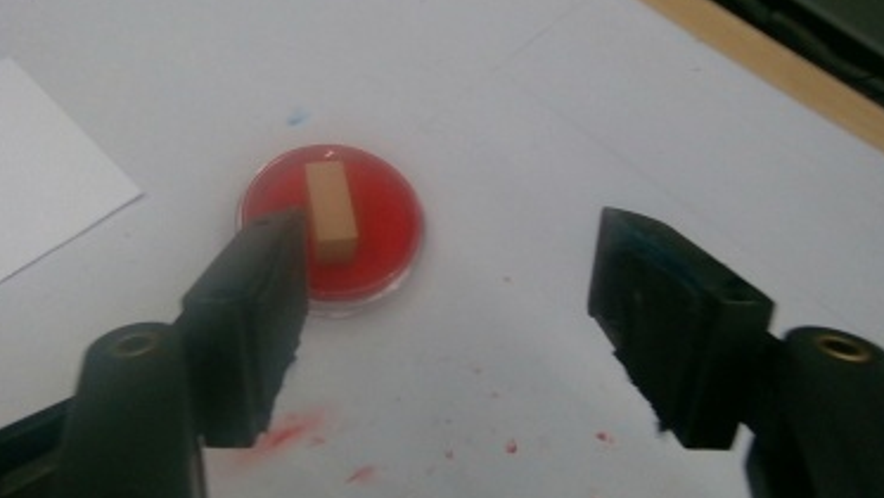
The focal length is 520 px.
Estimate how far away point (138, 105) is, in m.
0.24
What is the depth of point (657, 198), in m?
0.28
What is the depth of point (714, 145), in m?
0.31
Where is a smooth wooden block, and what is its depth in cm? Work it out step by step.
Pixel: (330, 209)
Edge pixels: (324, 163), (338, 261)
Span in pixels = √((338 - 324)² + (261 - 163)²) = 99 px
Real span ≈ 3.9 cm
Distance = focal length · real span / span in pixels = 520 · 3.9 / 99 = 20.5 cm
